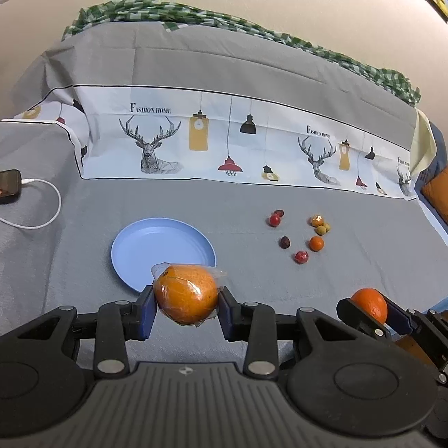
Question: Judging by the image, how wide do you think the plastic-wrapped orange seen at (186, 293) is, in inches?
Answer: 1.3

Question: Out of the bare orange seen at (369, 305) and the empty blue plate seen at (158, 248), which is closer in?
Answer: bare orange

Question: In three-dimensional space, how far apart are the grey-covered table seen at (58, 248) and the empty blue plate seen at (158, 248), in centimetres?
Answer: 20.8

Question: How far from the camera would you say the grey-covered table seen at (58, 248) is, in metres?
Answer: 0.472

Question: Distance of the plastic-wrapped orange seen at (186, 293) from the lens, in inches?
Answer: 4.8

